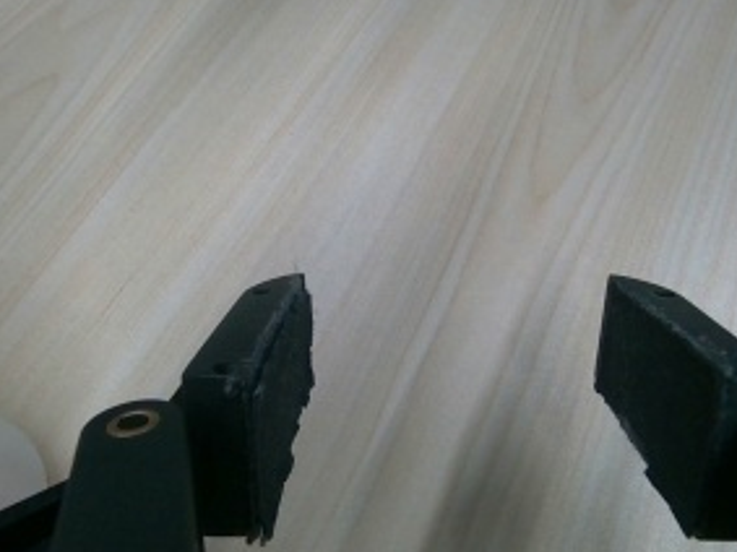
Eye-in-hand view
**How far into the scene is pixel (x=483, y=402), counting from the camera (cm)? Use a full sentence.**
The distance from the camera to pixel (x=483, y=402) is 13.7 cm.

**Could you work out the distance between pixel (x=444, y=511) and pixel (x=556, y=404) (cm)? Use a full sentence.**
The direct distance between pixel (x=444, y=511) and pixel (x=556, y=404) works out to 3.7 cm.

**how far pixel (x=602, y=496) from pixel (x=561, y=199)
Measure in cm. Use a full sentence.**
Pixel (x=602, y=496) and pixel (x=561, y=199) sit about 8.0 cm from each other.

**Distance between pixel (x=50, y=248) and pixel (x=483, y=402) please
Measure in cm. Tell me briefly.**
Straight-line distance, pixel (x=50, y=248) to pixel (x=483, y=402): 13.1 cm.

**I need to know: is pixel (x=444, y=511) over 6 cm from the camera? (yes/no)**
yes

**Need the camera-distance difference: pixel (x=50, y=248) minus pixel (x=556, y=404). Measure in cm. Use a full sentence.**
Subtracting the depth of pixel (x=556, y=404) from that of pixel (x=50, y=248) gives 3.6 cm.

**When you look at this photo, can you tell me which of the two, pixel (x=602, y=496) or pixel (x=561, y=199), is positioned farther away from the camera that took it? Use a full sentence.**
In this photo, of pixel (x=602, y=496) and pixel (x=561, y=199), the more distant one is pixel (x=561, y=199).

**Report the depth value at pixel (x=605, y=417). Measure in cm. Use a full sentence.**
In this image, the depth of pixel (x=605, y=417) is roughly 13.2 cm.

